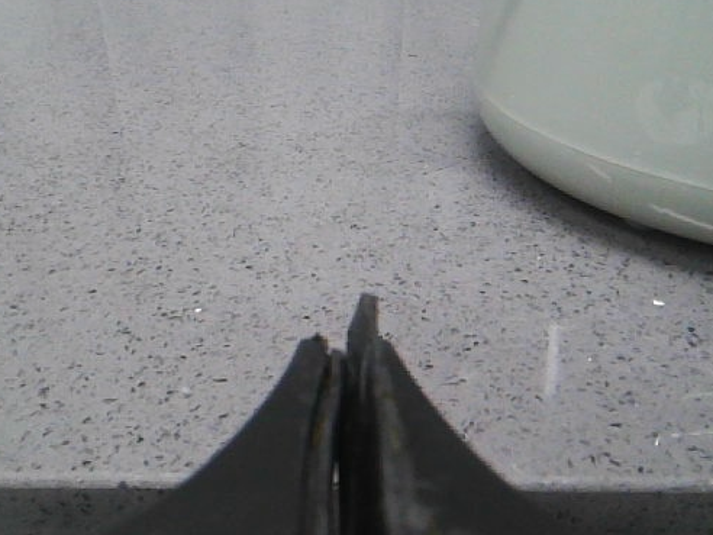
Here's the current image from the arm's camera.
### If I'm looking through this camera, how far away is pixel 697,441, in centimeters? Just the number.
19.5

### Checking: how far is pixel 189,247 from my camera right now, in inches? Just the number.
10.7

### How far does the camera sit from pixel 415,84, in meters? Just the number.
0.448

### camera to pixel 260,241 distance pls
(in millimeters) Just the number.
278

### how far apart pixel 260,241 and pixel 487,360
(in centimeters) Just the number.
10.4

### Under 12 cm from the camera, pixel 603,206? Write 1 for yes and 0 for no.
0

